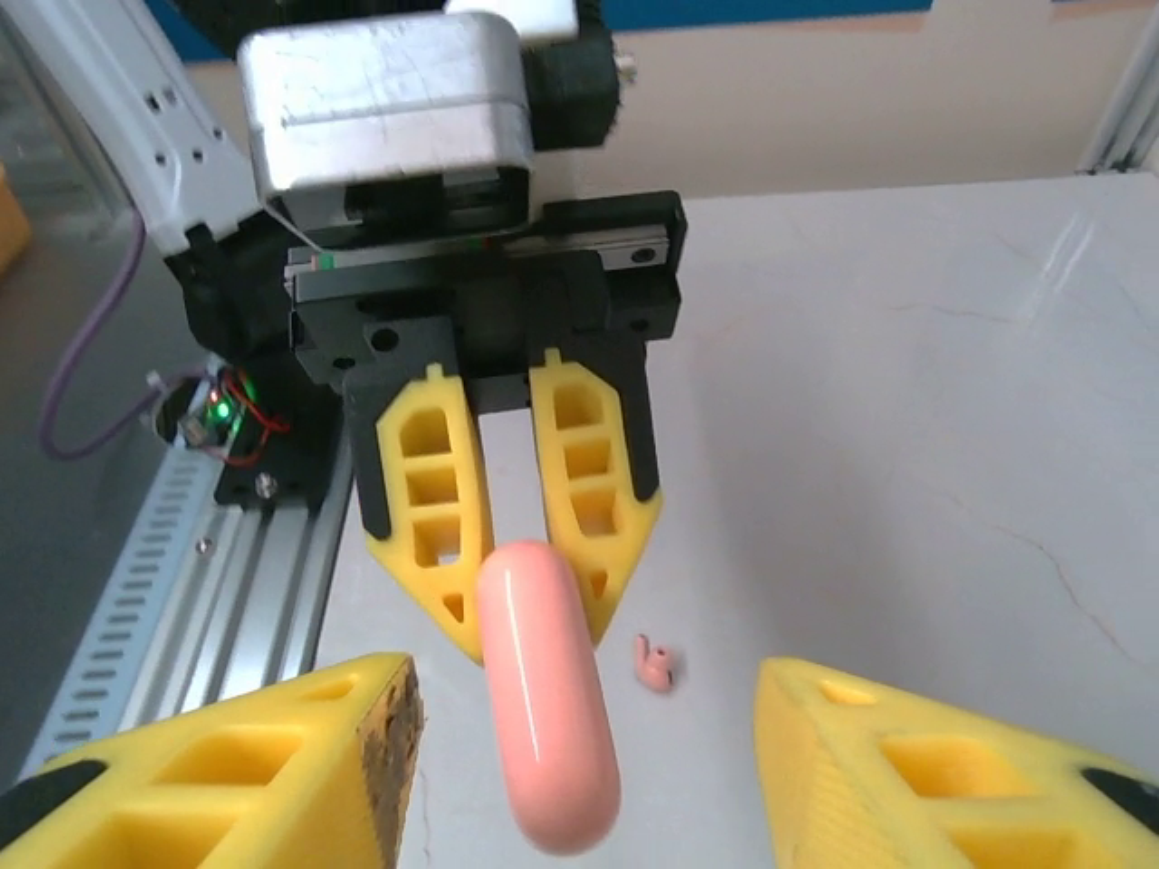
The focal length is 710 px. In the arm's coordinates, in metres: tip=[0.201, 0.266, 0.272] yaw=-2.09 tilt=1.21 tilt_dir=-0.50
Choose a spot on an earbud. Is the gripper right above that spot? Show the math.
Earbud: at (654, 661)
Going straight down, the gripper lands at: (591, 776)
Error right in the picture ≈ 0.028 m
Error up in the picture ≈ 0.118 m
Picture right, in the arm's axes = (cos(yaw), sin(yaw)) = (cos(-2.09), sin(-2.09)) = (-0.496, -0.868)
Picture up, in the arm's axes = (-sin(yaw), cos(yaw)) = (0.868, -0.496)
Move = error right × picture right + error up × picture up = 0.028 × (-0.496, -0.868) + 0.118 × (0.868, -0.496) = (0.089, -0.083) m
Target = tip + move = (0.201, 0.266) + (0.089, -0.083) = (0.290, 0.183) m
Length of the move = √(0.089² + (-0.083)²) = 0.122 m
Lined up (within 0.02 m)? 0.122 ≥ 0.02, so no
